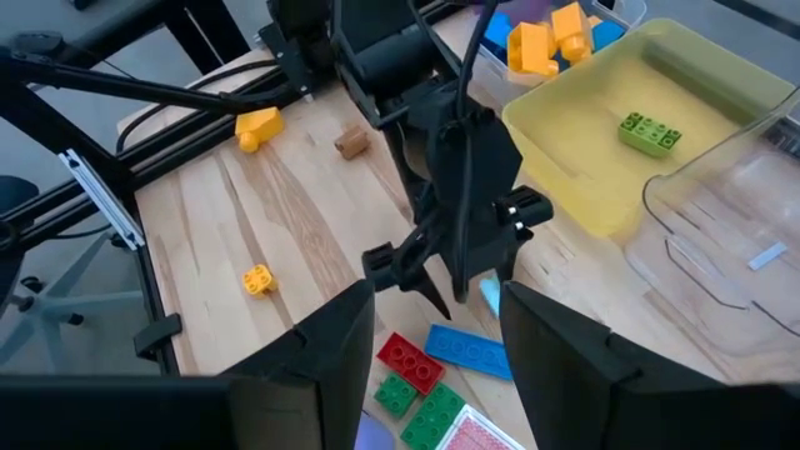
Going by the photo, to move the green brick at (643, 133) to where the blue brick at (473, 351) is, would you go right or left?
left
Suppose the fingers open to 0.02 meters. Is the green brick at (643, 133) narrow enough to slip between them? (Y/N)
N
Vertical direction only, in the image: which way is the green brick at (643, 133) from the blue brick at (473, 351), up or down?
up
